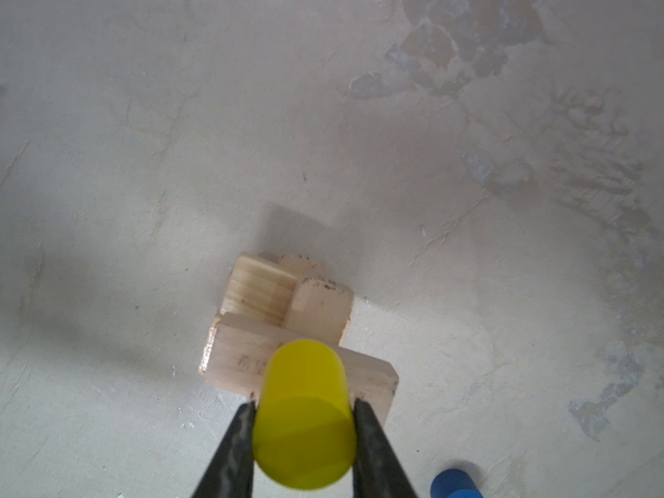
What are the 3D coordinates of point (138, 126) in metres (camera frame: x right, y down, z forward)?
(-0.113, -0.067, 0.170)

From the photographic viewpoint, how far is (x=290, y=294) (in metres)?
0.145

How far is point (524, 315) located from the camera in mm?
209

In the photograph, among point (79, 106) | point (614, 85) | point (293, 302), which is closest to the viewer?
point (293, 302)

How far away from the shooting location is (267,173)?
18.1 centimetres

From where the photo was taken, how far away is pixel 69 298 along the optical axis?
17.4cm

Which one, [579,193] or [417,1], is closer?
[417,1]

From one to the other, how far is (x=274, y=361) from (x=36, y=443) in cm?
20.5

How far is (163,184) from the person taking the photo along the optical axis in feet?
0.573

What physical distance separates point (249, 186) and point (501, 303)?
17.2 centimetres

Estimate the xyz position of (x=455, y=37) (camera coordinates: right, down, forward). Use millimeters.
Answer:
(70, -114, 186)

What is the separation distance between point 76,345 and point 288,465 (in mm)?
175

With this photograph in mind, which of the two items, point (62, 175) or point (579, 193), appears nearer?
point (62, 175)

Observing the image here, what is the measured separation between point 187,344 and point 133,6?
0.187 meters

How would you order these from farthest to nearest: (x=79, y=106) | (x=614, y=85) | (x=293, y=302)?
(x=614, y=85), (x=79, y=106), (x=293, y=302)

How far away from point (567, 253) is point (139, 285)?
267mm

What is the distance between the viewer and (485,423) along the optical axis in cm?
21.4

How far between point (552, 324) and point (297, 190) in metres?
0.181

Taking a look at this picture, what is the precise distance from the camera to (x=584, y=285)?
0.211m

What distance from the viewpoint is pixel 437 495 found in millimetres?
207

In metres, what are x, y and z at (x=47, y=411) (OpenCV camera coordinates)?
(-0.183, 0.097, 0.179)

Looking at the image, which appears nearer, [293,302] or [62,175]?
[293,302]

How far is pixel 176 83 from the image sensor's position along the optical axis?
170mm
